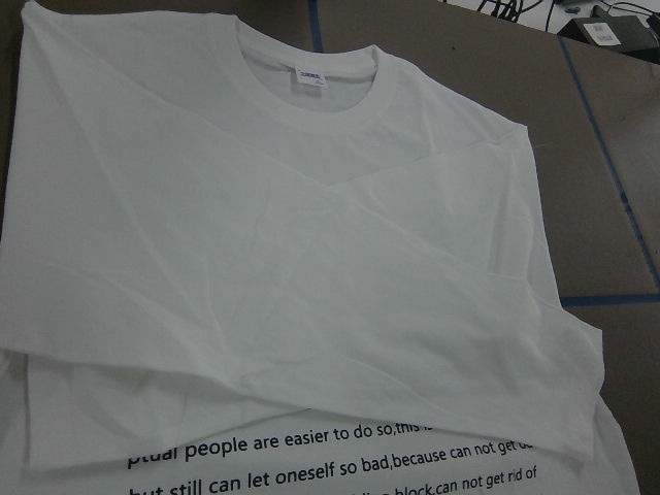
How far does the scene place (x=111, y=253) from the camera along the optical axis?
1.071 feet

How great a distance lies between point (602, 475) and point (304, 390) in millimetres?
285

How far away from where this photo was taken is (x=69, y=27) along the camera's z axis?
383 mm

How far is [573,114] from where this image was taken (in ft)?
2.084

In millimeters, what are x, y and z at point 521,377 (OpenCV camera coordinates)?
(169, 113, 424)

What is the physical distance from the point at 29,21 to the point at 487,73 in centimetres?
48.4

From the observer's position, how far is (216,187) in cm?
37.9

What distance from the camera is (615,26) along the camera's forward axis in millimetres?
881

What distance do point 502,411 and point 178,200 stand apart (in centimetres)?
31.4

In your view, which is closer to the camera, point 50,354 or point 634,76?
point 50,354

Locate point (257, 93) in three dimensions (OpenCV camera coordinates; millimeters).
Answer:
(-66, -142, 434)

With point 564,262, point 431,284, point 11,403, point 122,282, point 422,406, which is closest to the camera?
point 11,403

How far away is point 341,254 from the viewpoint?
40.0cm

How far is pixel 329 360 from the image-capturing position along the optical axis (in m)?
0.357

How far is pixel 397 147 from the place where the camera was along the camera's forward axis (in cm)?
47.7

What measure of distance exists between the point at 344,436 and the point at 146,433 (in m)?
0.133

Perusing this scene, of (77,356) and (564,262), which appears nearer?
(77,356)

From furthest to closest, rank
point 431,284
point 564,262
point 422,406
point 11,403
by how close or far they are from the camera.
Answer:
point 564,262 > point 431,284 > point 422,406 > point 11,403

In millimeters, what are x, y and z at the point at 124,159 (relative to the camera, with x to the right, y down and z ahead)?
(-154, -68, 357)

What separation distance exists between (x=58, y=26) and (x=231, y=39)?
14.2 cm

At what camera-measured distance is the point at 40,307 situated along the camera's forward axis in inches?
11.62

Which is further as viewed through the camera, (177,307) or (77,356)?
(177,307)

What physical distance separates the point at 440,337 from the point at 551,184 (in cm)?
26.9
